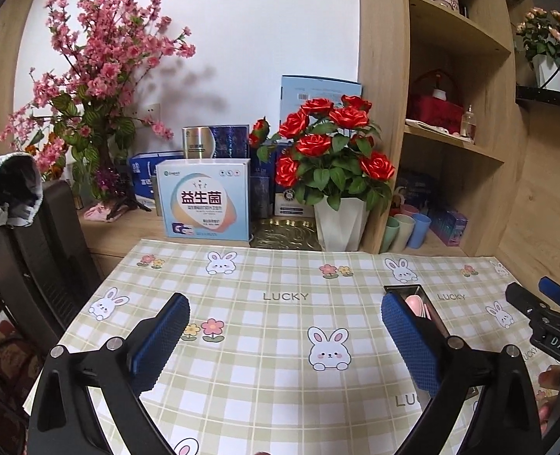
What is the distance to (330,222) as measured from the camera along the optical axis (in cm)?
60.8

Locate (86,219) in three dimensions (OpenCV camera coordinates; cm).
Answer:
(-83.4, -3.2, 78.1)

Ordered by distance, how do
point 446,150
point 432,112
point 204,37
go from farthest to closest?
point 446,150 > point 204,37 > point 432,112

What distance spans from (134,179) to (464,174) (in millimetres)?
1283

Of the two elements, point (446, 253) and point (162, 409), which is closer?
point (162, 409)

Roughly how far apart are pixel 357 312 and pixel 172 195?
574 mm

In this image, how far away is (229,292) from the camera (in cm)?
47.8

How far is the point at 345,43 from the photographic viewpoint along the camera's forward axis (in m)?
0.66

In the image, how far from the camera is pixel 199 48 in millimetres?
682

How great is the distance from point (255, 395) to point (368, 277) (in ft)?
1.24

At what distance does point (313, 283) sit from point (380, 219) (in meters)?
0.24

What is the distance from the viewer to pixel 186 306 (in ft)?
0.34

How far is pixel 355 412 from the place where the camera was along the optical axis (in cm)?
25.2

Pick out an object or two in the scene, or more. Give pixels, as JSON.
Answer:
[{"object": "black chair", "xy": [33, 246]}, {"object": "tray", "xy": [400, 289]}]

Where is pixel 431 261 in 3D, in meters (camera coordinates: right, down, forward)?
(0.444, 0.102, 0.597)

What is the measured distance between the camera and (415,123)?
0.43m

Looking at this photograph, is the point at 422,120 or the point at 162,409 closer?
the point at 162,409

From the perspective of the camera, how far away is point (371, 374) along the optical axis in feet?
1.02
